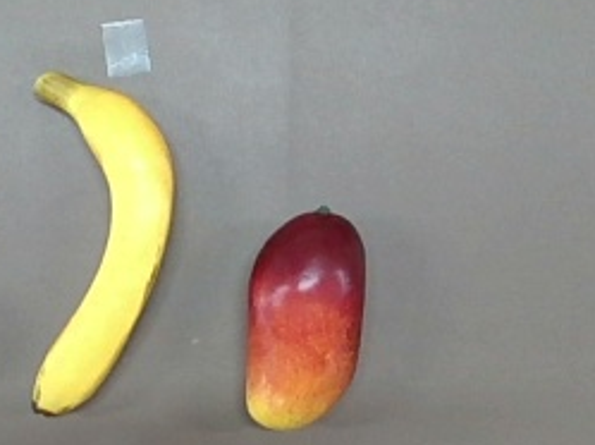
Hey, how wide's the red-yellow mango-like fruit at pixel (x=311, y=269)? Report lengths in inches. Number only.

2.3

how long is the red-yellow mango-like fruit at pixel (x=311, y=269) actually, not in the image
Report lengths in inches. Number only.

4.5

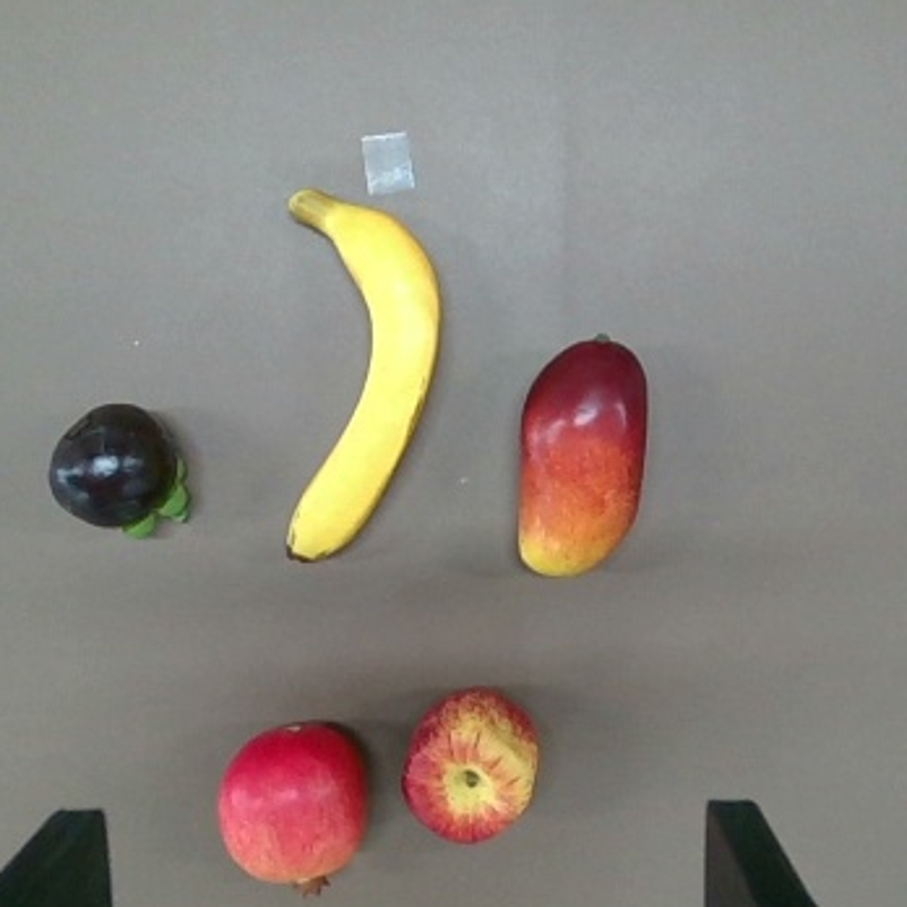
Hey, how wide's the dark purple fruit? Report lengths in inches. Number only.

2.4

